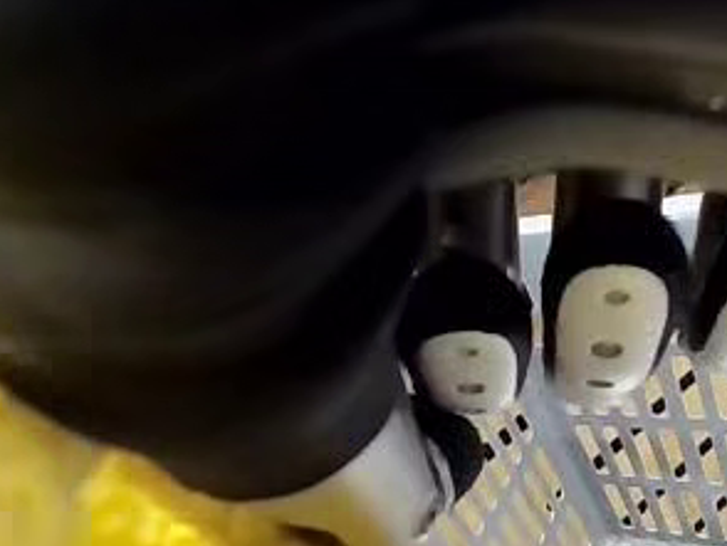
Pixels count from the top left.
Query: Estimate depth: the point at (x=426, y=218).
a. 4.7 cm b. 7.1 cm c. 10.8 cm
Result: b
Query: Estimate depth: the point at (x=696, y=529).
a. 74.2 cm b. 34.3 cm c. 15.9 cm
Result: b
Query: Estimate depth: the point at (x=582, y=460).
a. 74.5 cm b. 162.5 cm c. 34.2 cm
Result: c
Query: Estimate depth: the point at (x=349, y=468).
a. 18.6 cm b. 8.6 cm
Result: b
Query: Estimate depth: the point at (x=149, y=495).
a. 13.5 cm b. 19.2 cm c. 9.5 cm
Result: a
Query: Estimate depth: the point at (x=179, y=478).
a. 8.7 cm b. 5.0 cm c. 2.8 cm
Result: a
